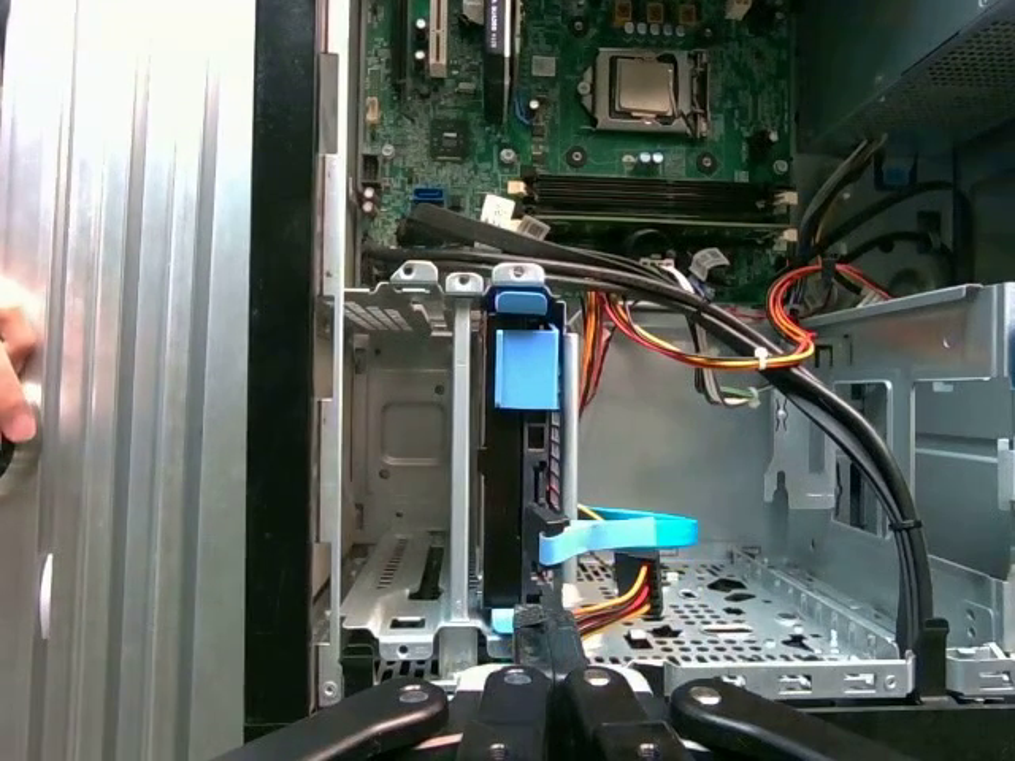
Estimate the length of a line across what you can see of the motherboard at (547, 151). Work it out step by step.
Physical size ≈ 24.3 cm
Opposite edges: (363, 151), (792, 151)
Size in pixels = 792 - 363 = 429 px
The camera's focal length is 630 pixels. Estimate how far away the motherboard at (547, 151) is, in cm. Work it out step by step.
Distance from the camera = focal length × physical size / size in pixels = 630 × 24.3 / 429 = 35.7 cm
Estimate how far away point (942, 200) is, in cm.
37.2
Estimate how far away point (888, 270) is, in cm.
37.2
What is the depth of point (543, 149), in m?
0.35
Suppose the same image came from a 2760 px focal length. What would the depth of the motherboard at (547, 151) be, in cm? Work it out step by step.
Distance from the camera = focal length × physical size / size in pixels = 2760 × 24.3 / 429 = 156.3 cm
